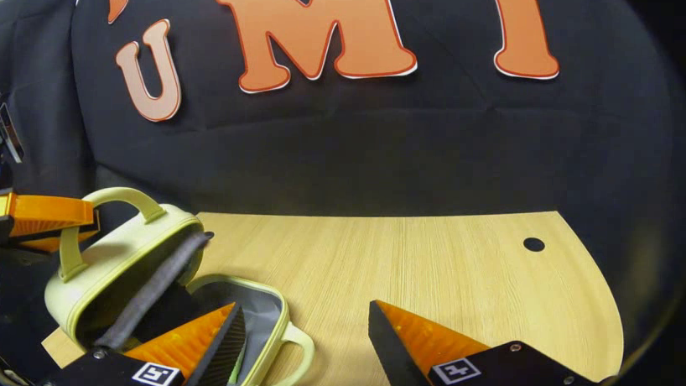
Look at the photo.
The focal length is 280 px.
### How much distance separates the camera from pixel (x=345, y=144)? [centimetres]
56.3

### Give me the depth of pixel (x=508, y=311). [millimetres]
362

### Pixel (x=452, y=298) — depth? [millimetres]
416

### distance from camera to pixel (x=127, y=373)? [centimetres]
4.8

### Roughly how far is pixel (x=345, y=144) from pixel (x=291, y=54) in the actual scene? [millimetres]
231

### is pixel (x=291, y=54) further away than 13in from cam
yes

